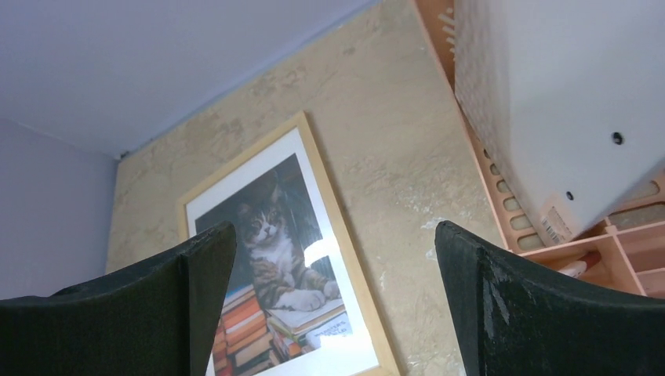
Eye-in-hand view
would 0.06 m of forward travel leave the gripper short of the board at column 565, row 110
yes

Is the board at column 565, row 110 on the gripper's right or left side? Tell me briefly.
I'm going with right.

